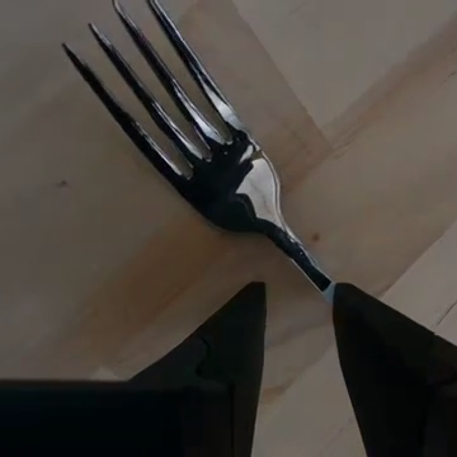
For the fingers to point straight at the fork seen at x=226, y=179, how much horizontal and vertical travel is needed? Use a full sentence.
To line the gripper up with the fork, it should move 0.7 inches to the left and 1.4 inches up.
